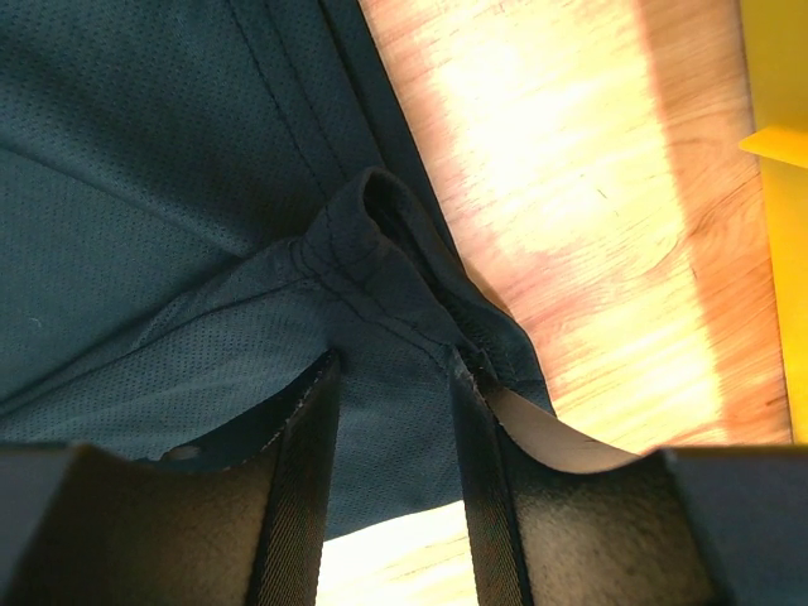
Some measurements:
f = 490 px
- Give the pixel coordinates of a folded hem.
- (378, 216)
